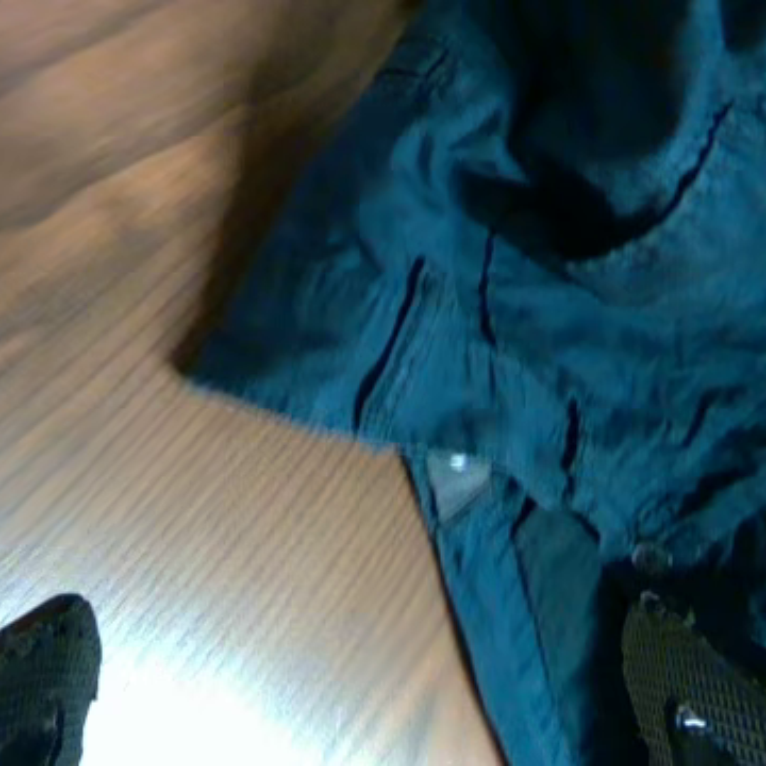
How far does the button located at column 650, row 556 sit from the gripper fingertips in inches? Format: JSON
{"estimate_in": 10.6}
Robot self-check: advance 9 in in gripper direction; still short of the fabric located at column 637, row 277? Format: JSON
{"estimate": false}
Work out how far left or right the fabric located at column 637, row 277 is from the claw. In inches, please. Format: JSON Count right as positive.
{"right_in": 3.4}
